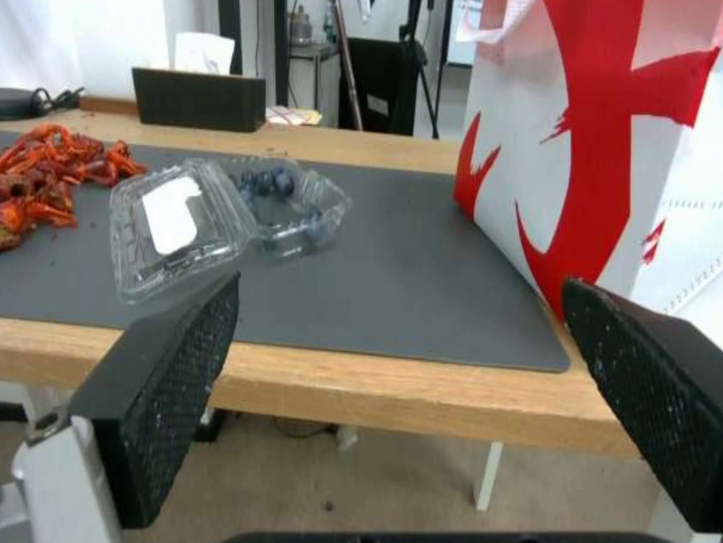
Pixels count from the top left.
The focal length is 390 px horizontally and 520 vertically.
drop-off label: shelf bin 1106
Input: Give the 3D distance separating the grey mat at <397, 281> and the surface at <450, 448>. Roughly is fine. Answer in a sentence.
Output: As the crow flies, the grey mat at <397, 281> to the surface at <450, 448> is 1.0 m.
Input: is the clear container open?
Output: yes, the clear container is open.
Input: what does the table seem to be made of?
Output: it looks like it's made of light-coloured wood.
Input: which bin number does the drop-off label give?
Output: the label says bin 1106.
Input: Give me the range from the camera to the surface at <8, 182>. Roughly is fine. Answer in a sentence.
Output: From where the picture was taken, the surface at <8, 182> is about 0.4 m away.
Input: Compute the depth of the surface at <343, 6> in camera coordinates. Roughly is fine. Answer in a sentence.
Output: The range from the camera to the surface at <343, 6> is 2.6 m.
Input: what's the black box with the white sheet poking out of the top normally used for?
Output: it looks like a tissue box, which is normally used for holding and dispensing tissues.
